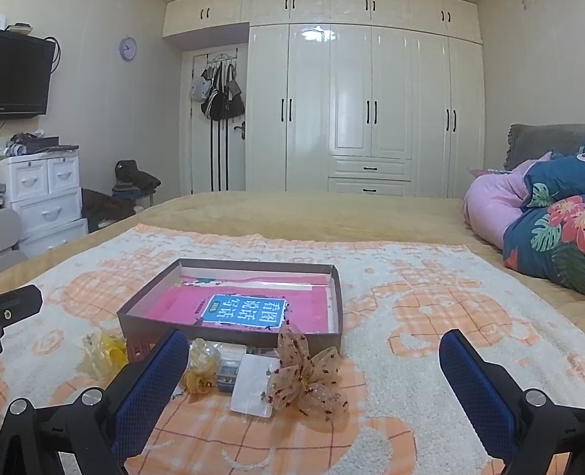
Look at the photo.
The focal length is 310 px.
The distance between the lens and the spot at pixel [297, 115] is 275.5 centimetres.
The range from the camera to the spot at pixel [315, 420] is 24.4 centimetres.
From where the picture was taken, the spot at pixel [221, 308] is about 46.2 centimetres away.
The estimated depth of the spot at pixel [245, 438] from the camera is 22.3 centimetres.
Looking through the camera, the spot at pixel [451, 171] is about 267.0 centimetres away.
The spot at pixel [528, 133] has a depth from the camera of 158.6 centimetres.
